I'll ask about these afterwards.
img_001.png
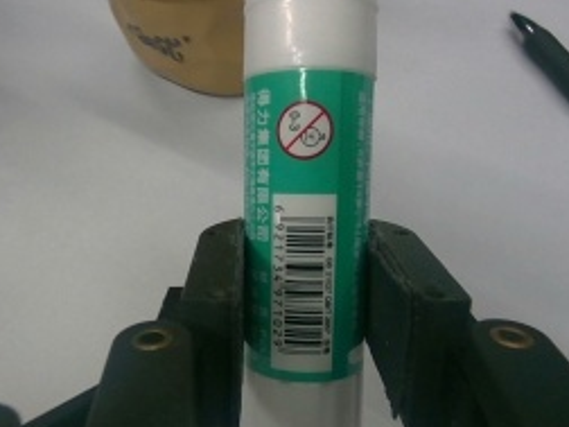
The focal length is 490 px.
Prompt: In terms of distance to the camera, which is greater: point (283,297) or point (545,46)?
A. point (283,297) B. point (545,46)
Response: B.

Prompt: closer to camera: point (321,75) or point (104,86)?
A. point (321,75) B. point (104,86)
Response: A.

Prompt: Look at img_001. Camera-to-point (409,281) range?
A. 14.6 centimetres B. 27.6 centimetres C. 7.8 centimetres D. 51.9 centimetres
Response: C.

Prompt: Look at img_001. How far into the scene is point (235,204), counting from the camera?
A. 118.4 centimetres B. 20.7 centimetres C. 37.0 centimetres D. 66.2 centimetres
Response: B.

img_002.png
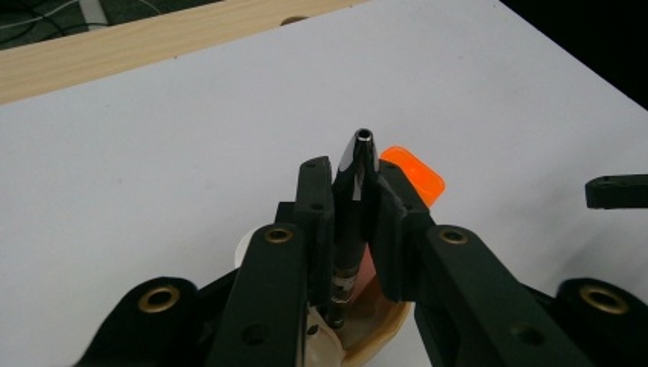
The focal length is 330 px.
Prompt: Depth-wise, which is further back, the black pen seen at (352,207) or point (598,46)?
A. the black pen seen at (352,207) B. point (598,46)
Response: B.

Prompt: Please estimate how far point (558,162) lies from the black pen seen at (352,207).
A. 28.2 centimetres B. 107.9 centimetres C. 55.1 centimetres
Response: A.

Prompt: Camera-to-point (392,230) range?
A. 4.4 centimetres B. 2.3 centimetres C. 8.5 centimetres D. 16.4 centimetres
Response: C.

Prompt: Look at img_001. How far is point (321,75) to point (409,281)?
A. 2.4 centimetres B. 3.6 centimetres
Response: B.

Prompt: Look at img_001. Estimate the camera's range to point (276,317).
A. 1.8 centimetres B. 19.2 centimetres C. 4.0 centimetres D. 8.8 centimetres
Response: D.

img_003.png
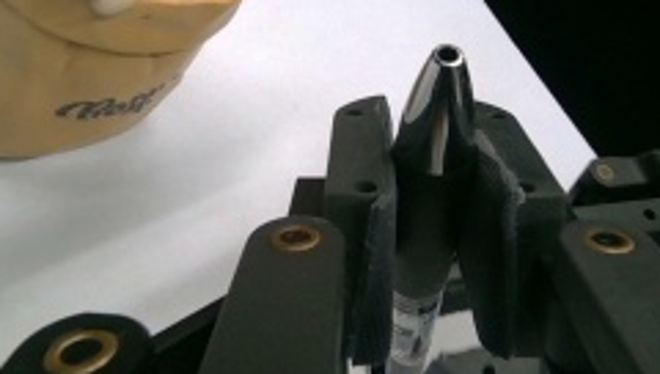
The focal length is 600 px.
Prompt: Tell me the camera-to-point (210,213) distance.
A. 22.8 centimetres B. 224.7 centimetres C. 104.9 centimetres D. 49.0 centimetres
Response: A.

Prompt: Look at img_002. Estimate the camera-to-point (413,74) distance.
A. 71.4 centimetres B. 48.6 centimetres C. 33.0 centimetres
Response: C.

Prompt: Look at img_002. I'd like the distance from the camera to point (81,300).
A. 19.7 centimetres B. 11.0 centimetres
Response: A.

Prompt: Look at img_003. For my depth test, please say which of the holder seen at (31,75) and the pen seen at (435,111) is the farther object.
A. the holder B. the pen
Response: A.

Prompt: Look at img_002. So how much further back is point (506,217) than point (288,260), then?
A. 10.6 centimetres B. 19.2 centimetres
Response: B.

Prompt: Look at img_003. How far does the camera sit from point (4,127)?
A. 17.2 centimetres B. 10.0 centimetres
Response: A.

